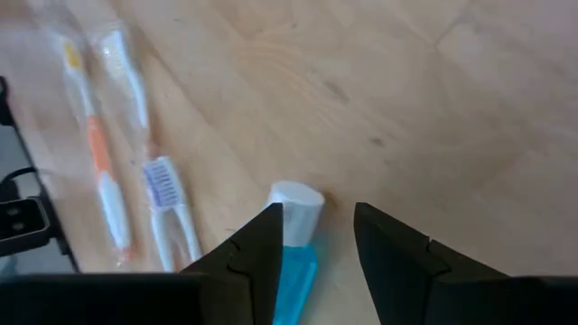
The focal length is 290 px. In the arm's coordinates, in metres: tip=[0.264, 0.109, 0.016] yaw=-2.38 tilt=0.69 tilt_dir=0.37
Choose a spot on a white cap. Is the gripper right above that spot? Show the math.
White cap: at (302, 199)
Where the gripper would land: (339, 204)
Error right in the picture ≈ -0.009 m
Error up in the picture ≈ 0.003 m
Picture right, in the arm's axes = (cos(yaw), sin(yaw)) = (cos(-2.38), sin(-2.38)) = (-0.724, -0.690)
Picture up, in the arm's axes = (-sin(yaw), cos(yaw)) = (0.690, -0.724)
Move = error right · picture right + error up · picture up = -0.009 · (-0.724, -0.690) + 0.003 · (0.690, -0.724) = (0.009, 0.004) m
New position = tip + move = (0.264, 0.109) + (0.009, 0.004) = (0.273, 0.113) m
Distance to move = √(0.009² + 0.004²) = 0.010 m
Lined up (within 0.02 m)? 0.010 < 0.02, so yes
